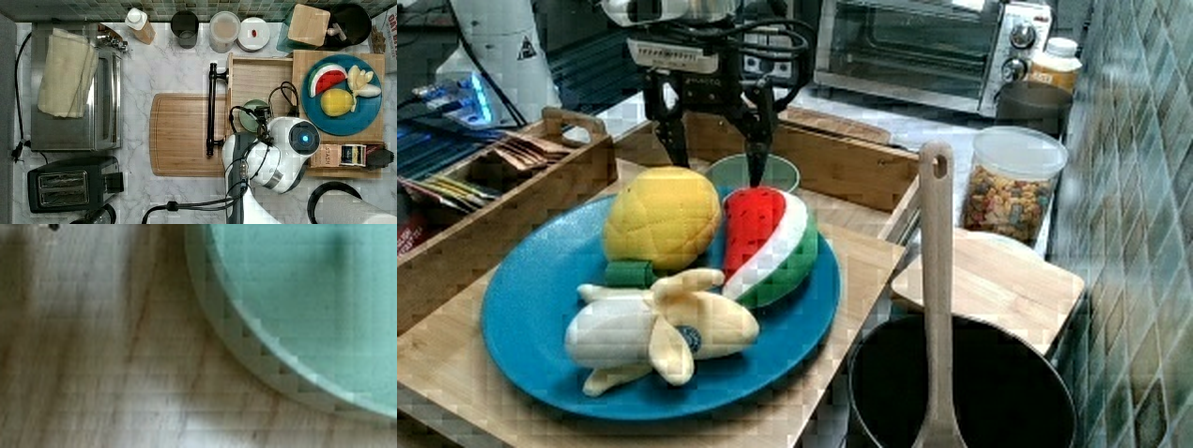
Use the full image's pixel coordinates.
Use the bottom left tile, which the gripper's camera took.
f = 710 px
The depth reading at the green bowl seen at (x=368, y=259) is 229 millimeters.
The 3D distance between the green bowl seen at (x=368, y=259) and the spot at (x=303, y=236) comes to 21 millimeters.
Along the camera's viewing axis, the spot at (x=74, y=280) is 212 millimeters out.
